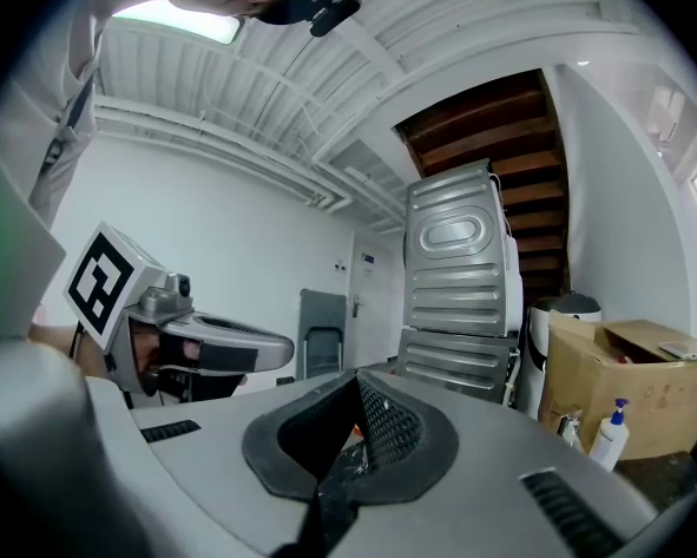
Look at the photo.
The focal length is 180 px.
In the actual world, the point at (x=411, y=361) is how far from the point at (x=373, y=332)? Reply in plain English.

Between the point at (x=411, y=361) and the point at (x=373, y=332), the distance is 206 centimetres.

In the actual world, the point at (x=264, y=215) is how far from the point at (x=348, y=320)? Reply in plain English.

Between the point at (x=264, y=215) and the point at (x=348, y=320), the distance is 171 centimetres.

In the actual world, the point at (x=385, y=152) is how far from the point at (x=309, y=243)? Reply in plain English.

Between the point at (x=385, y=152) and the point at (x=309, y=243), the distance is 130 centimetres.

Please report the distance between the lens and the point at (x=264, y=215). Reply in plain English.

The depth of the point at (x=264, y=215) is 181 centimetres.

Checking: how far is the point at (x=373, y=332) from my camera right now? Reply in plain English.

Relative to the camera, the point at (x=373, y=332) sits at a depth of 278 centimetres.

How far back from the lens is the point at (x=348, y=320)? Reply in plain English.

The point at (x=348, y=320) appears at a camera distance of 246 centimetres.

